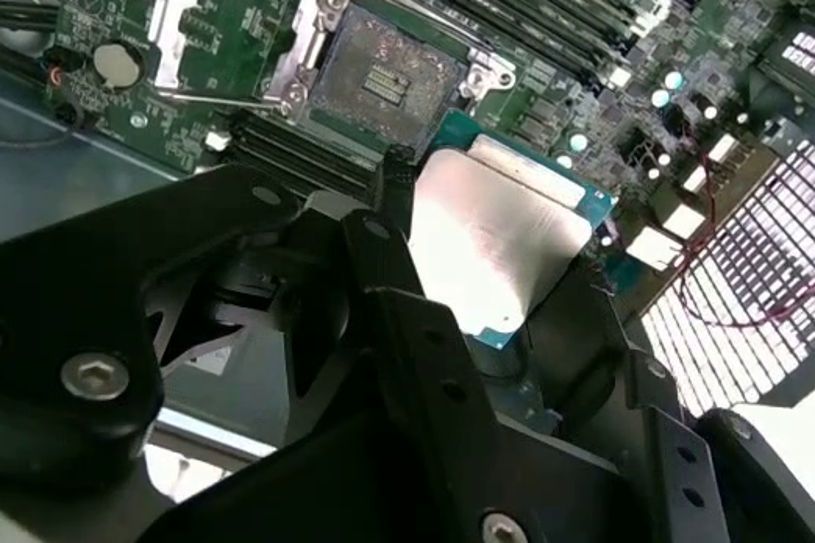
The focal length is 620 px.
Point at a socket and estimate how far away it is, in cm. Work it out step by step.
Position in the image: (380, 80)
Edges: (363, 128), (409, 36)
Span in pixels = sqrt((409 - 363)^2 + (128 - 36)^2) = 103 px
Physical span ≈ 4.8 cm
Distance = focal length * physical span / span in pixels = 620 * 4.8 / 103 = 28.9 cm
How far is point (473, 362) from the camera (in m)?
0.085
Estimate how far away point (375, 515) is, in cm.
6.7
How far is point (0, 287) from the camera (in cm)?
6.5
